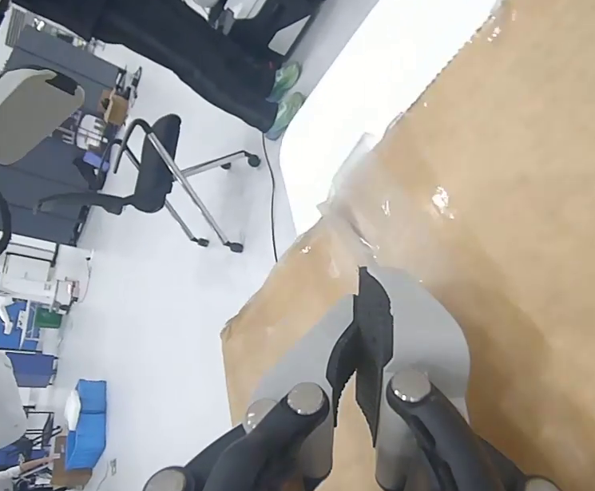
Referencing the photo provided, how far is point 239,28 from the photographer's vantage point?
75.26 inches

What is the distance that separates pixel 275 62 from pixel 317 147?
177.4cm

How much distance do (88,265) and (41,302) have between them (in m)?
1.214

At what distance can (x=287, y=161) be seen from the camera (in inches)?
21.78

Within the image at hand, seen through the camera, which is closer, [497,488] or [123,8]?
[497,488]

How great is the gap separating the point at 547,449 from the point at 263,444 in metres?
0.061

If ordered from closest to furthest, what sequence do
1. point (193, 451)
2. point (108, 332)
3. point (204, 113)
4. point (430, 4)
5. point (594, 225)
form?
1. point (594, 225)
2. point (430, 4)
3. point (193, 451)
4. point (204, 113)
5. point (108, 332)

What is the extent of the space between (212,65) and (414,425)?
1752 millimetres

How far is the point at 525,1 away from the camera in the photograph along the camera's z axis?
109mm

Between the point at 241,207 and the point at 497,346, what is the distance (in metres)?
2.035

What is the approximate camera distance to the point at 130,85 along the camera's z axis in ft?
17.460

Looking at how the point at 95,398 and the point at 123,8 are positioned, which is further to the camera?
the point at 95,398

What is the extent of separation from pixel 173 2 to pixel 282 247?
0.936 m

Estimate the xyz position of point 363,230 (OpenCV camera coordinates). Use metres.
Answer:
(0.023, -0.006, 0.140)

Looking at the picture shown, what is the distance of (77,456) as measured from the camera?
114.00 inches

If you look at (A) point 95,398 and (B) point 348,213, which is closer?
(B) point 348,213

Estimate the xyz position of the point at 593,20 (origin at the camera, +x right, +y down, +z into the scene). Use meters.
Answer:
(0.074, -0.059, 0.090)

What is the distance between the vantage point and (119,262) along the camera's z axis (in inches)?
148.41

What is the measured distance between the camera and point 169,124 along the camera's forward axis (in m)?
1.785

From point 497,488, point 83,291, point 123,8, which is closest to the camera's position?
point 497,488

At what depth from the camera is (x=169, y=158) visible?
5.749ft

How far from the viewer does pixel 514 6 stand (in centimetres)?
11.2

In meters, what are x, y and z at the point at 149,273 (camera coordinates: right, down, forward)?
(-1.083, 0.211, 2.984)
